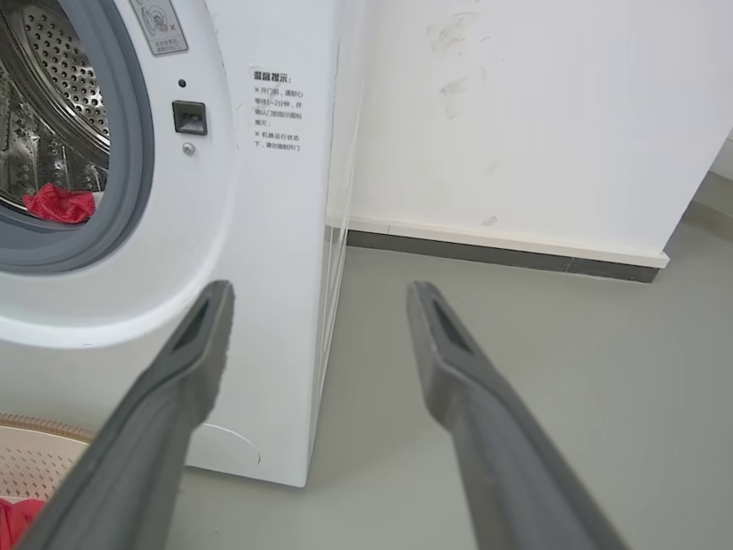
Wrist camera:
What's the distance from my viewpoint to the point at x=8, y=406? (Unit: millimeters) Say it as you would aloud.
Five hundred seven millimetres

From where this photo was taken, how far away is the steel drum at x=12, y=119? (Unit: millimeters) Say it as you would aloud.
Six hundred nine millimetres

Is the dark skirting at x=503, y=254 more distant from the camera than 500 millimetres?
Yes

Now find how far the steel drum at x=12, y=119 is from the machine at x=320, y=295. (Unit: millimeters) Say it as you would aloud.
Six hundred twenty-five millimetres

